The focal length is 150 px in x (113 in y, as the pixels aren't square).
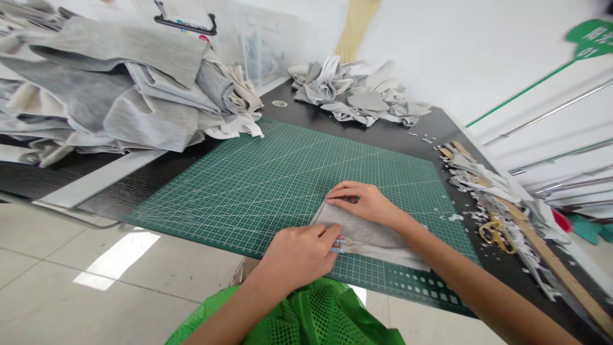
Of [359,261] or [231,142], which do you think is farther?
[231,142]

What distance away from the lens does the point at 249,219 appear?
25.4 centimetres

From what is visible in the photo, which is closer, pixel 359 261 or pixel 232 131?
pixel 359 261

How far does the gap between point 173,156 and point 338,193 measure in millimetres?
371

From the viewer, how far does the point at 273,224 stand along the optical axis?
255 mm

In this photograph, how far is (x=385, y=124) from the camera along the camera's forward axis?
2.205 feet

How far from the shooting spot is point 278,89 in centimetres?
83.3

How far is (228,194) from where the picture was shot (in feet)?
0.914

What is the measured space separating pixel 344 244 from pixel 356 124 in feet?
1.875

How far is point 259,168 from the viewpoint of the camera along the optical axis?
336 millimetres

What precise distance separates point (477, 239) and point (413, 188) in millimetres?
176

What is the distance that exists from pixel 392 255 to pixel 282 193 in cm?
23.3

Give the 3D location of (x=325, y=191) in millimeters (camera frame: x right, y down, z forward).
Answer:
(48, 58, 322)

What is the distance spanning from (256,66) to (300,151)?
1.686 feet

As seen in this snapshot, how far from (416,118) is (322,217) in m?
0.759

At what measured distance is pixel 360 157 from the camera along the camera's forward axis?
43.1cm

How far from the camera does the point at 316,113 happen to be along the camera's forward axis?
0.640 m

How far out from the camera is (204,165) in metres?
0.315

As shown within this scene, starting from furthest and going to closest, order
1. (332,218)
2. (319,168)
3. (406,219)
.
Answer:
(319,168)
(332,218)
(406,219)

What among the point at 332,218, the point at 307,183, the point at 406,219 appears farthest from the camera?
the point at 307,183

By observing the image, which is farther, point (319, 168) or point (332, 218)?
point (319, 168)

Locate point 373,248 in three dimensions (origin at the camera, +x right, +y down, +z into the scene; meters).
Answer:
(0.114, 0.167, 0.238)

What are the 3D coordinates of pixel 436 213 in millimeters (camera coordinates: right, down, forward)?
(308, 129, 339)
